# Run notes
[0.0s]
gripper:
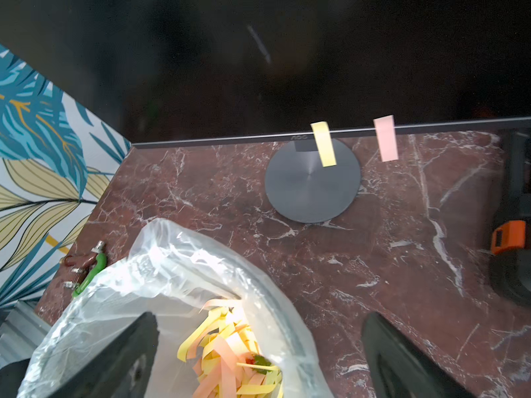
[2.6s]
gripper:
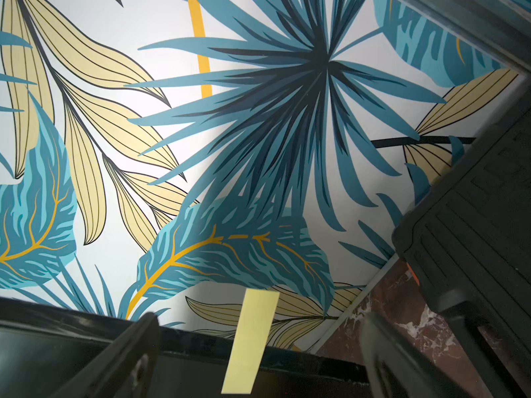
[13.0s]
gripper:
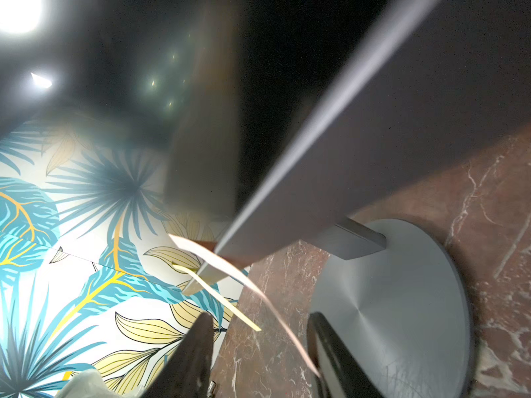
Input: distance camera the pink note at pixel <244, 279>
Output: Roughly 4.3 inches from the viewpoint.
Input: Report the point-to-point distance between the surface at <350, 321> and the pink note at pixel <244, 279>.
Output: Looks like 7.4 inches.
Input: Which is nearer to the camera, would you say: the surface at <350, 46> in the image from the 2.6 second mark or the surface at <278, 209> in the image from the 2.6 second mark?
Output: The closer one is the surface at <350, 46> in the image from the 2.6 second mark.
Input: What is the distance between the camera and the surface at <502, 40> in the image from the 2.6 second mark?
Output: Around 10.9 inches.
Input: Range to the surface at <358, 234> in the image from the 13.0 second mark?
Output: The depth is 9.3 inches.
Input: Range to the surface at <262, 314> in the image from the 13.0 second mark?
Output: Around 20.0 inches.
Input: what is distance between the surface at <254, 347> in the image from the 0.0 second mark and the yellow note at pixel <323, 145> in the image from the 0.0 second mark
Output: roughly 11.8 inches
